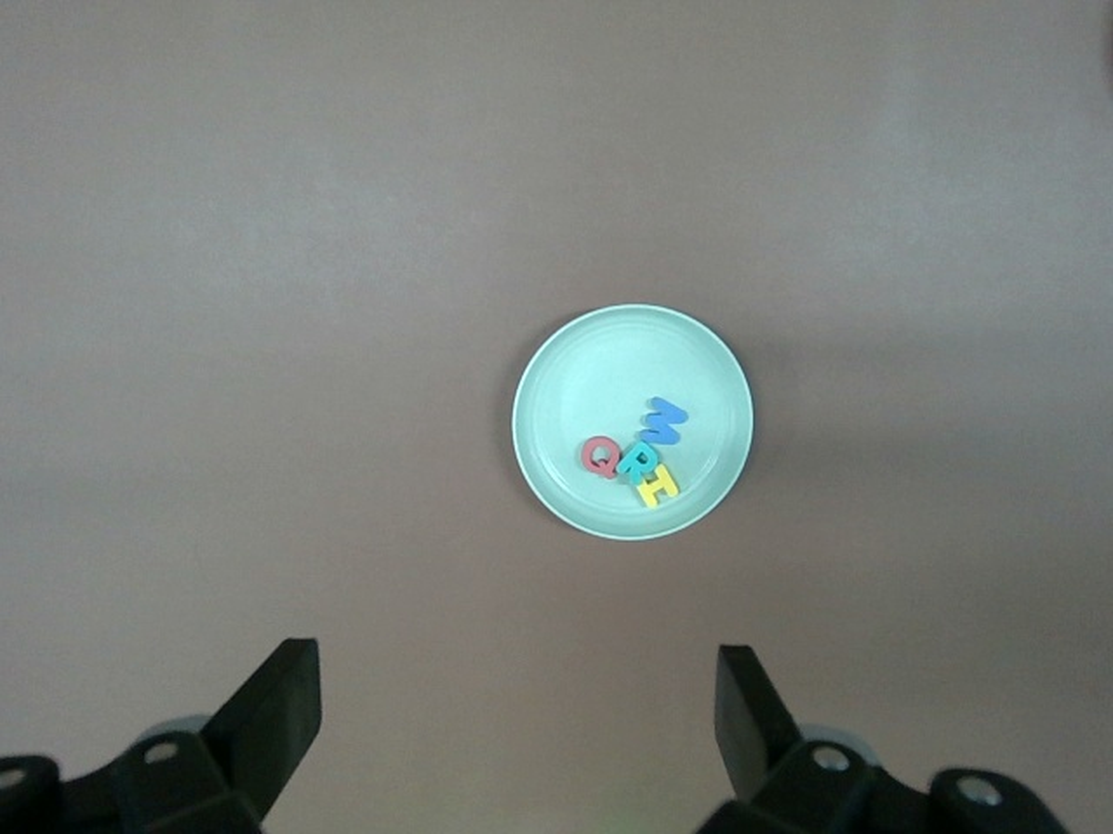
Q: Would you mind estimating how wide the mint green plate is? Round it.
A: Just about 20 cm.
